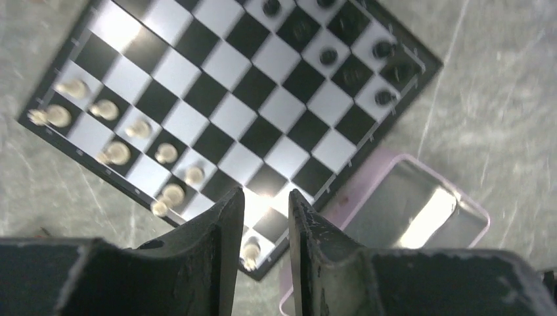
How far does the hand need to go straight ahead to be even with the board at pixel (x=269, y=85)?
0.133 metres

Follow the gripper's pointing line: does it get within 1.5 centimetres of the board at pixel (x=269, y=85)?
No

